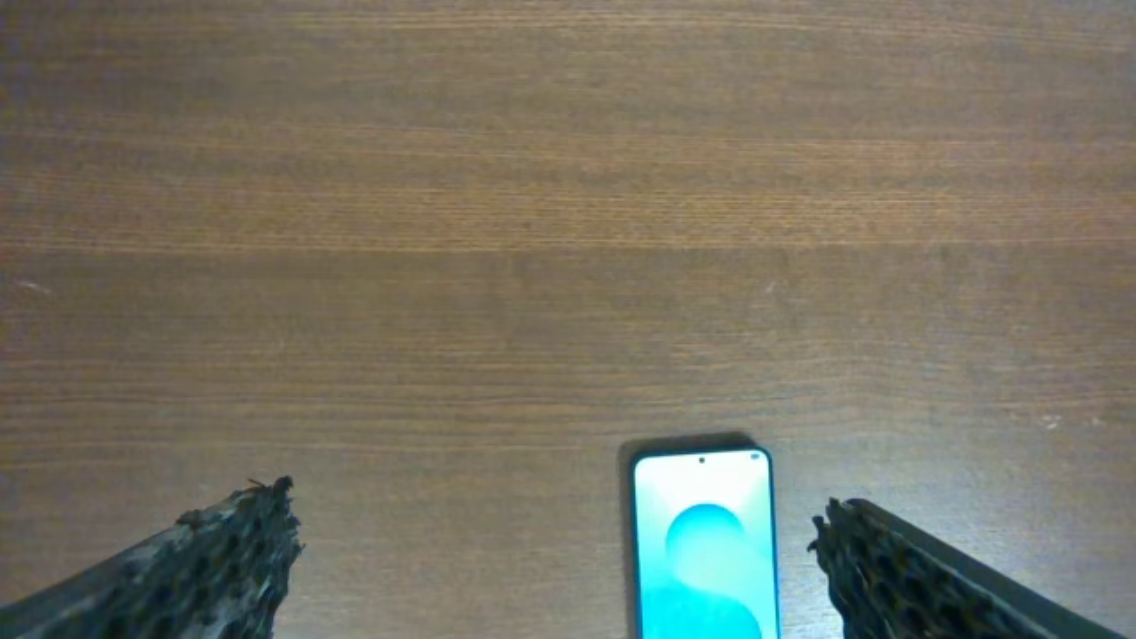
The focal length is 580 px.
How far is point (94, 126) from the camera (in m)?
0.288
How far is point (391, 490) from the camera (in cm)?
29.7
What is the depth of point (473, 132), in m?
0.304
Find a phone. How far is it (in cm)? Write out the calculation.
Pixel: (703, 538)
Opposite edges: (634, 549), (774, 542)
Size in pixels = sqrt((774 - 634)^2 + (549 - 542)^2) = 140 px
True size ≈ 7.4 cm
Distance = focal length * true size / size in pixels = 580 * 7.4 / 140 = 30.7 cm
